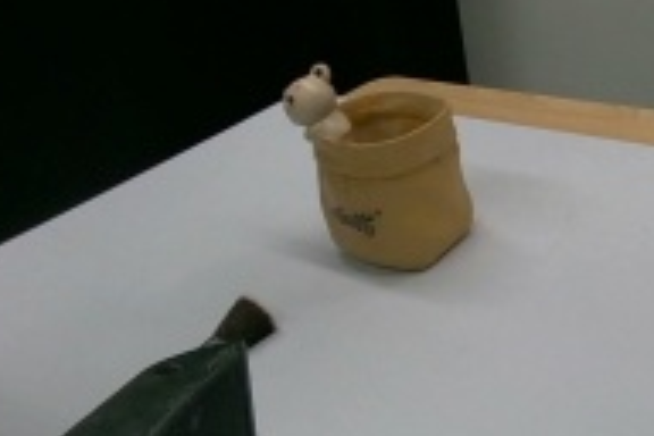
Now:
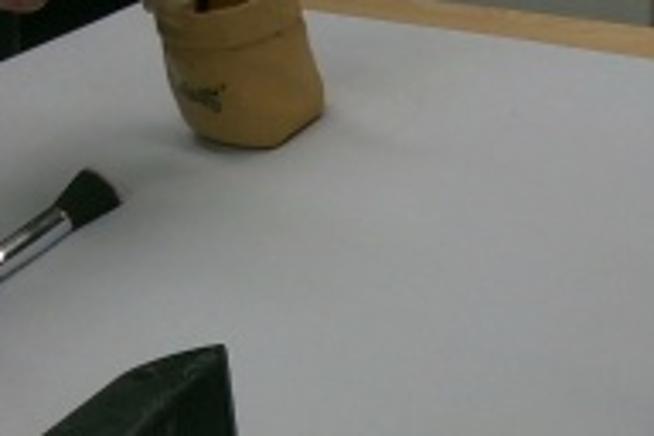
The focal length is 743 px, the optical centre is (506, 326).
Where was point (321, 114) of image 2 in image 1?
[469, 232]
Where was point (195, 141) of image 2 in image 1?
[345, 261]
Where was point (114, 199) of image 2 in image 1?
[270, 326]
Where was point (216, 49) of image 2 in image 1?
[374, 178]
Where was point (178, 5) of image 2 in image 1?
[338, 134]
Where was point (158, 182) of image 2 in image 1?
[315, 306]
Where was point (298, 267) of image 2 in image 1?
[465, 408]
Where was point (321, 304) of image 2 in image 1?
out of view
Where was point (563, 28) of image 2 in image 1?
out of view
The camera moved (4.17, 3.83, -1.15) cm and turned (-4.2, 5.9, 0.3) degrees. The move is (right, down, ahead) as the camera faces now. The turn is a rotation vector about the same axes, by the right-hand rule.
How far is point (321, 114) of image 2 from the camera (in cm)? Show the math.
Same point in image 1: (469, 232)
Lens distortion: small
With the camera's turn undone = (469, 232) rotated by (4.2, -5.9, -0.3) degrees = (390, 175)
Shift in x = 390 − 321 = 69 px
Pixels from centre = 390 − 506 = -116 px
Depth = (focal length × move right − pixels from centre × move ahead) ÷ shift = (743 × 4.17 − (-116) × (-1.15)) ÷ 69 = (3098.31 − 133.4) ÷ 69 = 2964.91 ÷ 69 = 43.0 cm
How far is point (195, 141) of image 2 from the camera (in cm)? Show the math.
Same point in image 1: (345, 261)
Lens distortion: small
With the camera's turn undone = (345, 261) rotated by (4.2, -5.9, -0.3) degrees = (260, 204)
Shift in x = 260 − 195 = 65 px
Pixels from centre = 260 − 506 = -246 px
Depth = (focal length × move right − pixels from centre × move ahead) ÷ shift = (743 × 4.17 − (-246) × (-1.15)) ÷ 65 = (3098.31 − 282.9) ÷ 65 = 2815.41 ÷ 65 = 43.3 cm
